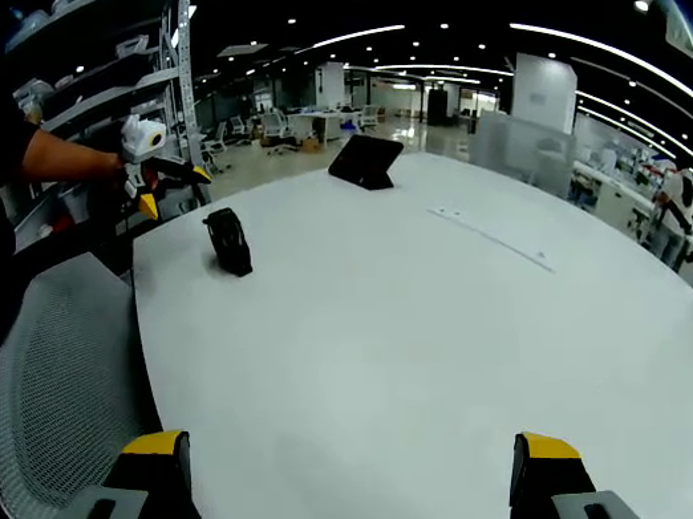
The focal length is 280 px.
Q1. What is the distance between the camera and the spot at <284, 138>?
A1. 4.415 meters

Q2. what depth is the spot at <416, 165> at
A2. 0.878 meters

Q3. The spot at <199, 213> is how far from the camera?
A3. 0.634 meters

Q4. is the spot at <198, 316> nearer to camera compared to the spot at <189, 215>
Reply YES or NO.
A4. YES

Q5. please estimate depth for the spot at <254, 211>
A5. 0.587 meters

